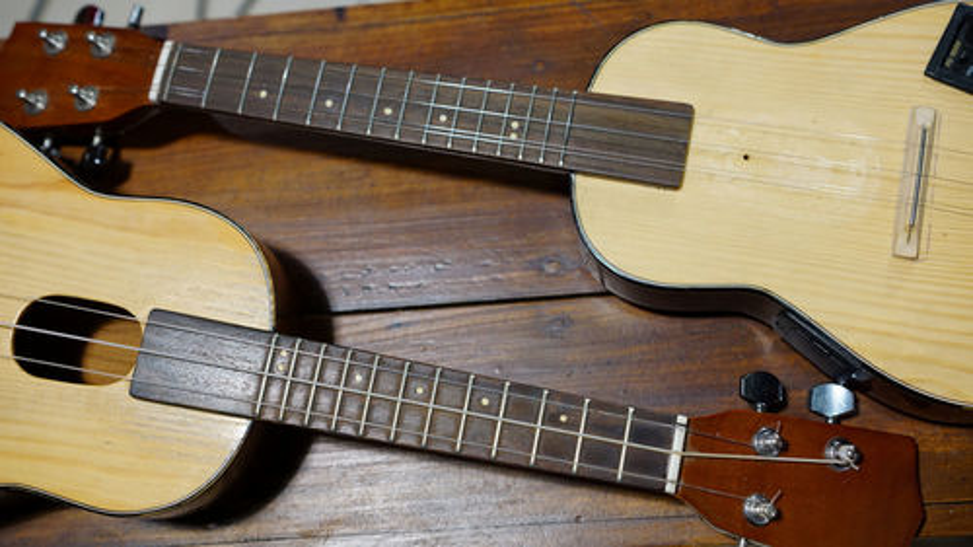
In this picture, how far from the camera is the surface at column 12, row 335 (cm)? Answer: 58.3cm
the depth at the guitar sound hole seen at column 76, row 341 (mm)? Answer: 618mm
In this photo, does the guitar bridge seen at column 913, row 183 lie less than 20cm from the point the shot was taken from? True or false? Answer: false
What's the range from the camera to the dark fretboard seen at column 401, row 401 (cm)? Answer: 55.9cm
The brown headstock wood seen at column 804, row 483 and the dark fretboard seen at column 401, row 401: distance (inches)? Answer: 7.0in
